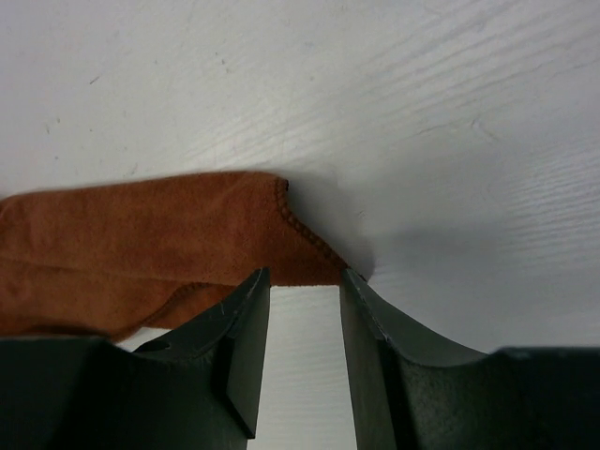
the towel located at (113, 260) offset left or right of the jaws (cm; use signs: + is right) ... -12.1
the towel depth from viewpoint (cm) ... 23.1
